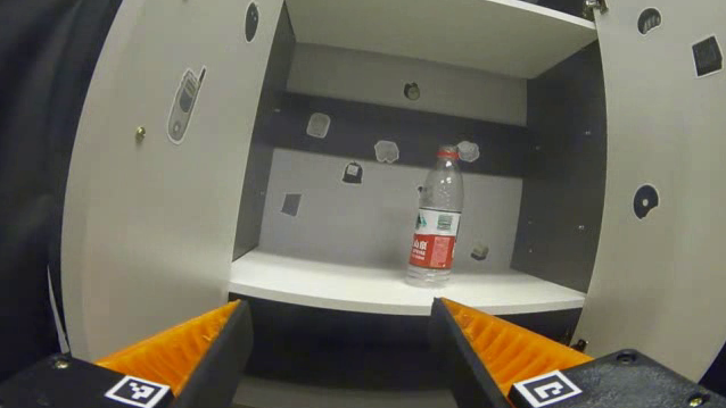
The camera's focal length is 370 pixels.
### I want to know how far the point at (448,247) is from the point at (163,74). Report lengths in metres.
The distance is about 0.450 metres.

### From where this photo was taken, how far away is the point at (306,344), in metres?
The camera is 0.646 metres from the point at (306,344).

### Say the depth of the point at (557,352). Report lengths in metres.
Around 0.104 metres.

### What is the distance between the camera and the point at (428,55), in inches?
Approximately 24.2 inches.

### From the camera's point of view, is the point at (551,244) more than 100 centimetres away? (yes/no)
No.

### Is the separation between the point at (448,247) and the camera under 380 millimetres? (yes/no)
No.

